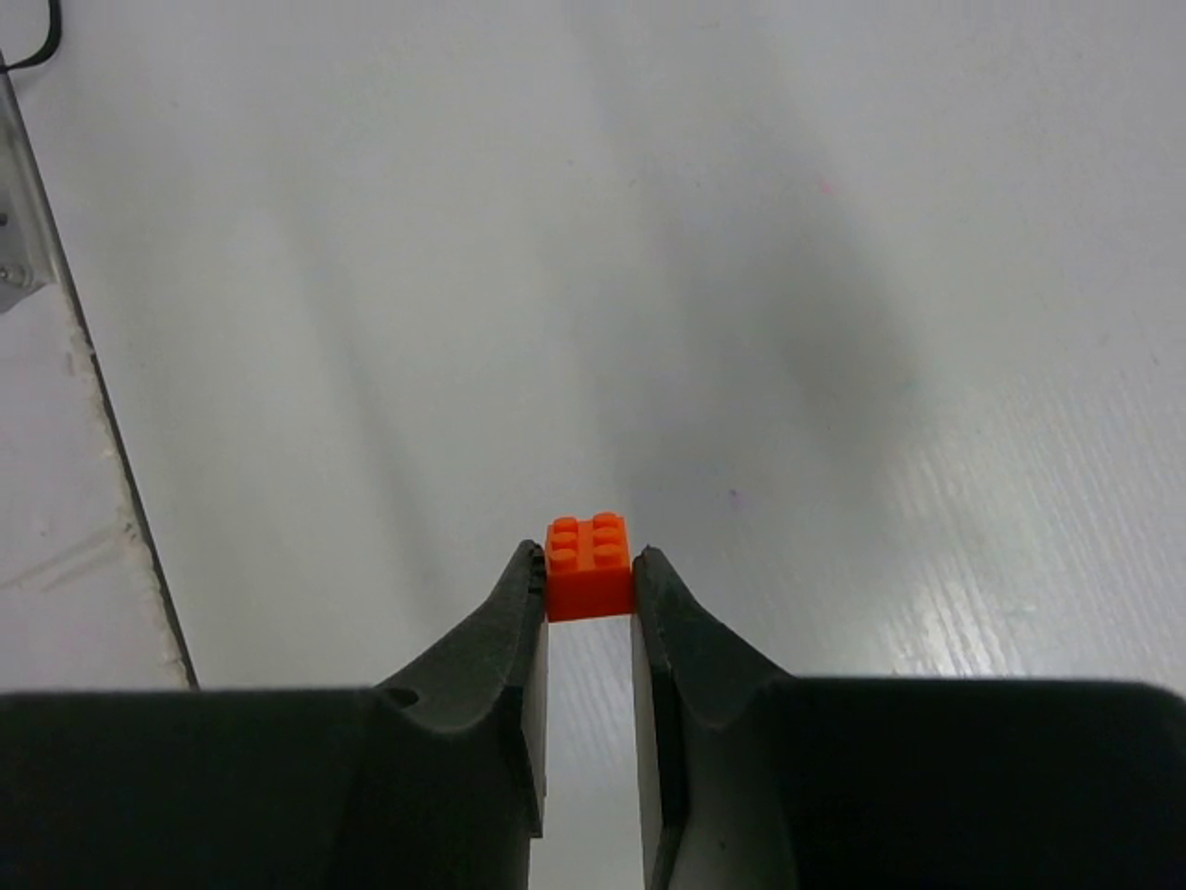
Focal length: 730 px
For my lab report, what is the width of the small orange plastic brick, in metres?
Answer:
~0.014 m
